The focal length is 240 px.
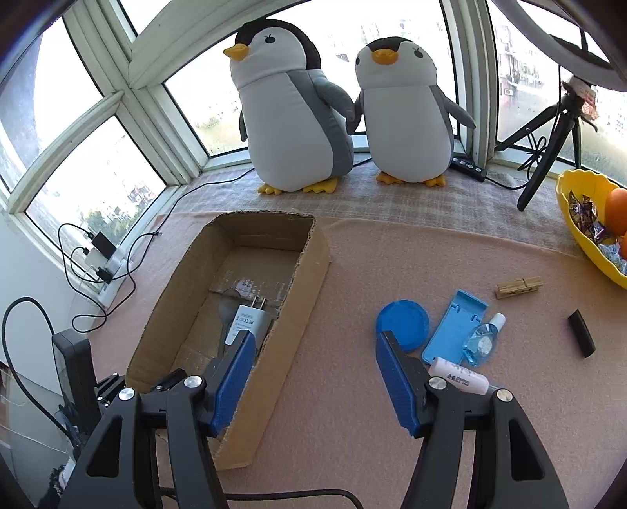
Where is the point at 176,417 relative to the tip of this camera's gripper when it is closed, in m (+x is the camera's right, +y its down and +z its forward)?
(-0.042, 0.007, -0.075)

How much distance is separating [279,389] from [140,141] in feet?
2.30

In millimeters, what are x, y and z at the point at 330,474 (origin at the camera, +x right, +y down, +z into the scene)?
(14, 173, 152)

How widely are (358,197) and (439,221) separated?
122 millimetres

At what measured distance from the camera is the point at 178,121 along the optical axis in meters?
0.48

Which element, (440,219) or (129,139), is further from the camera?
(129,139)

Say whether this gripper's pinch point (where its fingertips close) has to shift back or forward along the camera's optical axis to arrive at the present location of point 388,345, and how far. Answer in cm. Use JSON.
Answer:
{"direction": "back", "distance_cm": 3.1}

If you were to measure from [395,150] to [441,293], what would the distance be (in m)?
0.19

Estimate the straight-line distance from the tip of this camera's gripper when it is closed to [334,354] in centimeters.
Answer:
10.0

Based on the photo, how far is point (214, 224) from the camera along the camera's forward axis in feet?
1.01

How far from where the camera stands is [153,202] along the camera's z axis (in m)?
0.57

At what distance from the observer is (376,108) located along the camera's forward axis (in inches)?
9.75

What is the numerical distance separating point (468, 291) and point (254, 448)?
256 millimetres

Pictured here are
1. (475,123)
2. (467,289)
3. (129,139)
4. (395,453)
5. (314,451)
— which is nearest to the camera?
(395,453)

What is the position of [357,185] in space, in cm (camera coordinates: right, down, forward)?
(6.6, -13.3, 35.2)

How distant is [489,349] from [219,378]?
204mm

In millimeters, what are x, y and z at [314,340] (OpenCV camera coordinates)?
(0, 68, 234)

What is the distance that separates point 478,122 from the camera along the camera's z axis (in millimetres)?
237

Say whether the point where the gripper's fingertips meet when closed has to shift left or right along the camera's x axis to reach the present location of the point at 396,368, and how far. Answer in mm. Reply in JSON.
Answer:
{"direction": "right", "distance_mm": 30}

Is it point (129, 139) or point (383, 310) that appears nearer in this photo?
point (383, 310)

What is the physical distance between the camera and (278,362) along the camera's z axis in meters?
0.20

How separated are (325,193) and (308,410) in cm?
30.0

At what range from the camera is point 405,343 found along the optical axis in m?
0.19

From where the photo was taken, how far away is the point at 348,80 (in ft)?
0.95

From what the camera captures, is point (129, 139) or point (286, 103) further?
point (129, 139)

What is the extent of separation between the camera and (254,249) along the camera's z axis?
0.33 m

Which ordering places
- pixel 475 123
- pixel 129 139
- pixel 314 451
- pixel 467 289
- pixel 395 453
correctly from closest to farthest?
pixel 395 453
pixel 314 451
pixel 467 289
pixel 475 123
pixel 129 139
